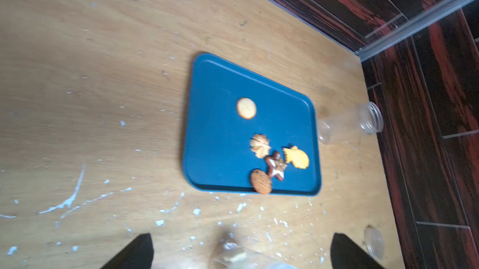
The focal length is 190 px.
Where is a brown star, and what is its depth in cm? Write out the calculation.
Pixel: (277, 165)
Endpoints: (268, 155), (283, 179)
Apparent size = sqrt((283 - 268)**2 + (179 - 155)**2) = 28 px
Real size ~ 5.2 cm
Depth = focal length * real size / apparent size = 190 * 5.2 / 28 = 35.3 cm
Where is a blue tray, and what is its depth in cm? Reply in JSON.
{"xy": [219, 160], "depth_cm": 30.4}
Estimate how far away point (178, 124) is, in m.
0.28
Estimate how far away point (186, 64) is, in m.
0.31
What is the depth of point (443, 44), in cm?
55.0
